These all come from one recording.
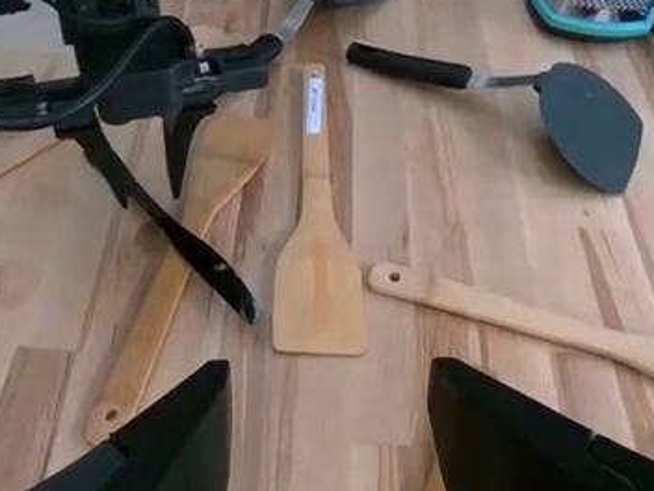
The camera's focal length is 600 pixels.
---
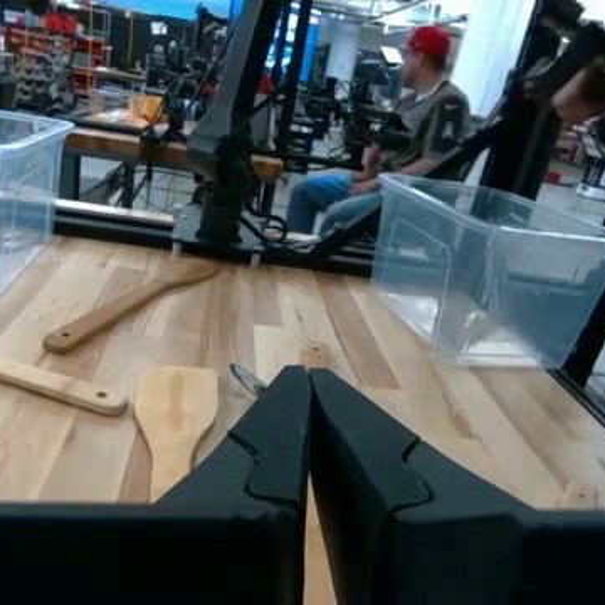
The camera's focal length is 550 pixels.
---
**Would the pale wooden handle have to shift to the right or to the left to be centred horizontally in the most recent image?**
Right.

